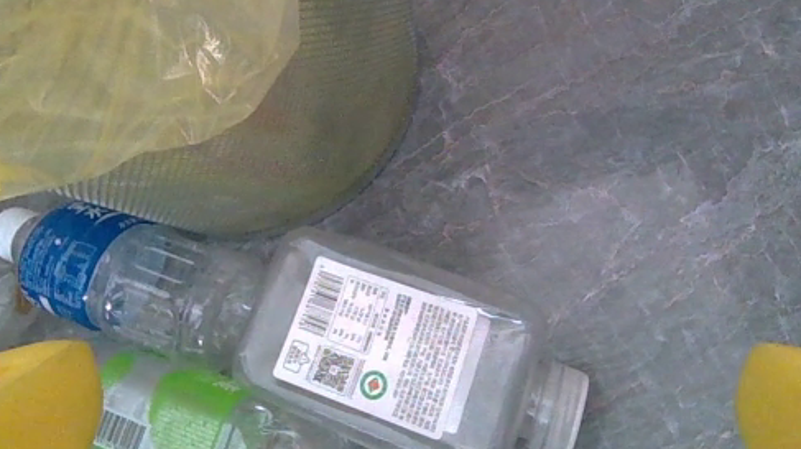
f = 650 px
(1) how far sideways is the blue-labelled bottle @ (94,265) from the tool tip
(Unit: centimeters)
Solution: left 16.5 cm
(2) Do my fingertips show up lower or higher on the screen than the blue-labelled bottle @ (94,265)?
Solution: lower
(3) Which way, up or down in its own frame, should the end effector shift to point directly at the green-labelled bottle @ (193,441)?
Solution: down
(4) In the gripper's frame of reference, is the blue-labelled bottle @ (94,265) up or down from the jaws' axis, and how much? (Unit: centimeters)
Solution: down 13.3 cm
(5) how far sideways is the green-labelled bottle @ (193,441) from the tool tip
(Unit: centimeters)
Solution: left 10.4 cm
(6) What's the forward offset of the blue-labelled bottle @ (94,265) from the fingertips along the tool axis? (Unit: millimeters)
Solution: 196 mm
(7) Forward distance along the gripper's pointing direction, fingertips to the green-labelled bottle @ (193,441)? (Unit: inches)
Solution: 5.3 in
